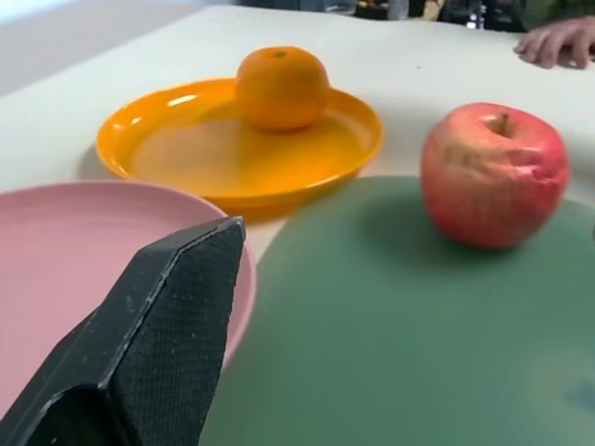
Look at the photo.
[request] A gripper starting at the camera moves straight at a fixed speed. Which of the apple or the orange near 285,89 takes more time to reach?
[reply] the orange
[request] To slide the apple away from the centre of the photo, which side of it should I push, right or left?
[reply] left
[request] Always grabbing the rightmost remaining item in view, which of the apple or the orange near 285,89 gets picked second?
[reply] the orange
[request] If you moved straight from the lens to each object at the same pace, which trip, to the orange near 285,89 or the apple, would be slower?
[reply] the orange
